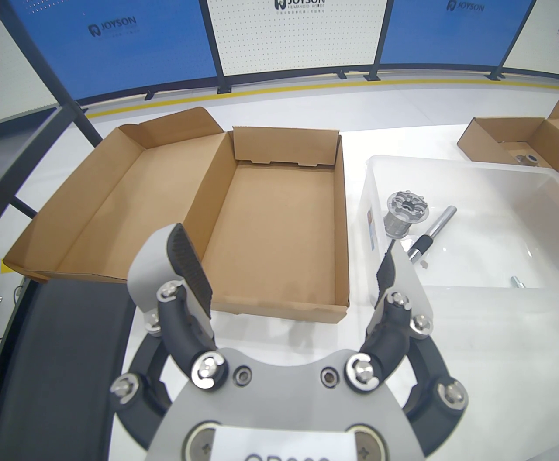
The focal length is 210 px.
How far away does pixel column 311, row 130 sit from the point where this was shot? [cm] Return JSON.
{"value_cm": 37}

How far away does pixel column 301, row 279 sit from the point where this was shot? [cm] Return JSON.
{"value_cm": 30}

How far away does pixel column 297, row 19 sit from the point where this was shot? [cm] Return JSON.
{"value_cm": 134}

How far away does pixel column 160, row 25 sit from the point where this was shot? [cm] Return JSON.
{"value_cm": 123}

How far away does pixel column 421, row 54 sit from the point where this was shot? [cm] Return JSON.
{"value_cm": 162}

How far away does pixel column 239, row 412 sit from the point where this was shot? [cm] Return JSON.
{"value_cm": 6}

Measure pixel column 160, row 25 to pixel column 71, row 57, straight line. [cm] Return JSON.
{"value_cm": 66}

